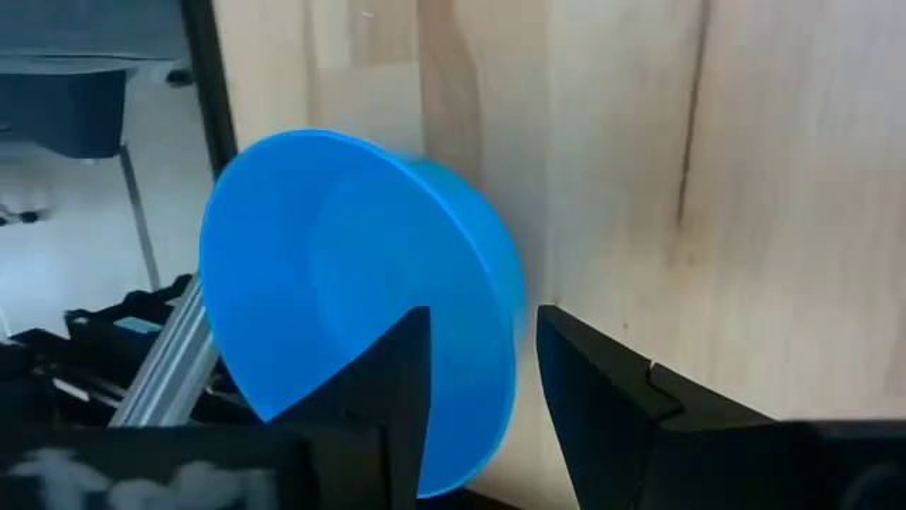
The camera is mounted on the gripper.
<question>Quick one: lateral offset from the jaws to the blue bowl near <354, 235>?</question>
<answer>Should be 4.7 centimeters to the left.</answer>
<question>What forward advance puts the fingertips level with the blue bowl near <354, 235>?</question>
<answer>Around 7.2 centimeters forward.</answer>
